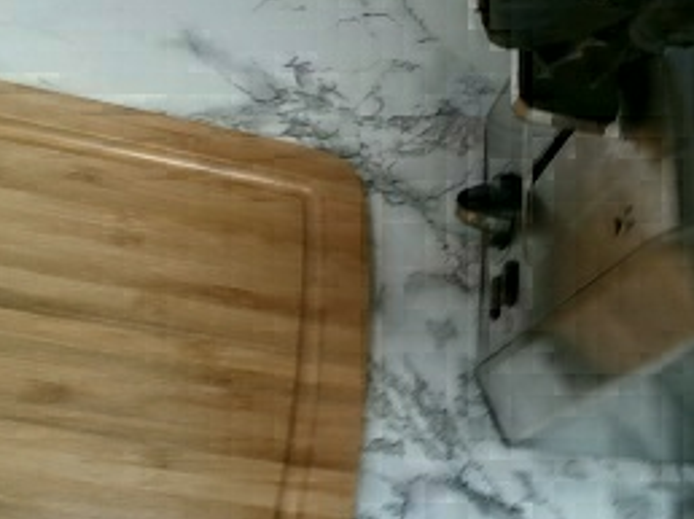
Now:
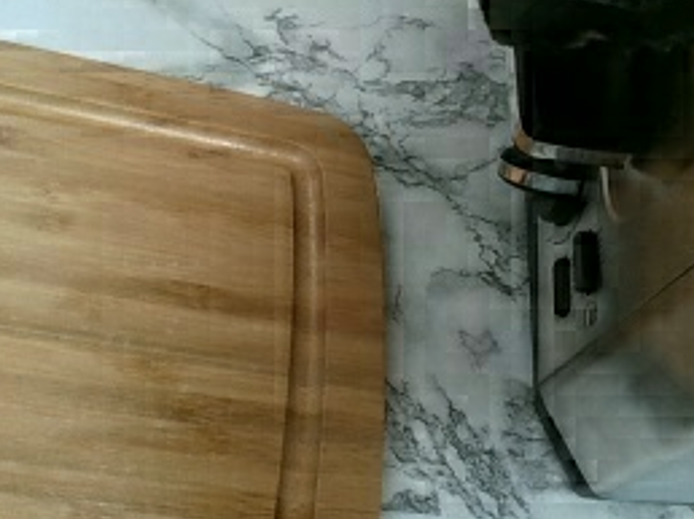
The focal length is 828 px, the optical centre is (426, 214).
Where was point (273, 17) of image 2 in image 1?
[291, 64]
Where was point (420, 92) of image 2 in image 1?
[407, 126]
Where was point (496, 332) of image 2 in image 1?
[455, 321]
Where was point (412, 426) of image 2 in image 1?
[388, 391]
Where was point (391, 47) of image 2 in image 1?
[385, 87]
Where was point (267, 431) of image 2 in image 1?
[281, 395]
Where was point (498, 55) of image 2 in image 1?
[472, 92]
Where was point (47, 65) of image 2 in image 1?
[119, 117]
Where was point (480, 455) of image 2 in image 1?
[436, 414]
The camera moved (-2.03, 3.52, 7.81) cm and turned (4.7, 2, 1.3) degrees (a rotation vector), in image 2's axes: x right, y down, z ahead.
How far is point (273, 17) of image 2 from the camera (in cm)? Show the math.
Match in image 1: (291, 64)
Lens distortion: small
Without the rotation = (291, 64) rotated by (-4.7, -2, -1.3) degrees = (260, 136)
Disparity in y = 136 − 17 = 119 px
Pixels from centre = 136 − 214 = -78 px
Depth = (focal length × move down − pixels from centre × move ahead) ÷ disparity = (828 × 3.52 − (-78) × 7.81) ÷ 119 = (2914.56 − (-609.18)) ÷ 119 = 3523.74 ÷ 119 = 29.6 cm
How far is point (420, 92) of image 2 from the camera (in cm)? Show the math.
Match in image 1: (407, 126)
Lens distortion: small
Without the rotation = (407, 126) rotated by (-4.7, -2, -1.3) degrees = (377, 195)
Disparity in y = 195 − 92 = 103 px
Pixels from centre = 195 − 214 = -19 px
Depth = (focal length × move down − pixels from centre × move ahead) ÷ disparity = (828 × 3.52 − (-19) × 7.81) ÷ 103 = (2914.56 − (-148.39)) ÷ 103 = 3062.95 ÷ 103 = 29.7 cm
